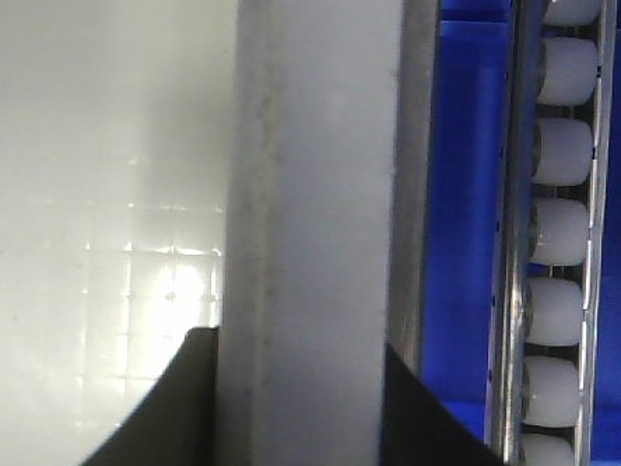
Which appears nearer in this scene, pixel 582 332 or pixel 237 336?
pixel 237 336

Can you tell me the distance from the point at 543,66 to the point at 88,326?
0.23 m

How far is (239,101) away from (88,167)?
220 millimetres

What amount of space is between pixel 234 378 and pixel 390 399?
0.03m

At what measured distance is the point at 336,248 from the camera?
3.22 inches

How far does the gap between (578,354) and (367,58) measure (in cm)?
27.2

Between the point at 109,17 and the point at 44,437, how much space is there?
0.18 meters

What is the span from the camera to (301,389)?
83 millimetres

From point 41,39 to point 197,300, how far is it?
13.1 cm

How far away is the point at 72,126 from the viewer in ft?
0.96

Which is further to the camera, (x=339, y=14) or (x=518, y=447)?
(x=518, y=447)

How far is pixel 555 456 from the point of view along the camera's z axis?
1.043 ft

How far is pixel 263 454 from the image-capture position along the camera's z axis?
80 millimetres

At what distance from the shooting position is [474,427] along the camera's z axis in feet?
1.10

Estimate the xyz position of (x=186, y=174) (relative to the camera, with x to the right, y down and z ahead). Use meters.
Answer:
(-0.053, -0.025, 0.296)

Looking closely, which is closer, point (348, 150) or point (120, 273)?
point (348, 150)

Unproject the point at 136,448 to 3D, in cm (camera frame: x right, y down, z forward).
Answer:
(-2.0, 2.5, 8.3)

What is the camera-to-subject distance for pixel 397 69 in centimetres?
8.0

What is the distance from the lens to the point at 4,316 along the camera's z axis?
0.969ft

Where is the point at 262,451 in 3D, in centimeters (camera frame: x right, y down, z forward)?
(-0.6, 2.5, 8.0)

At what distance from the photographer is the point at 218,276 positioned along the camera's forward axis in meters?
0.30
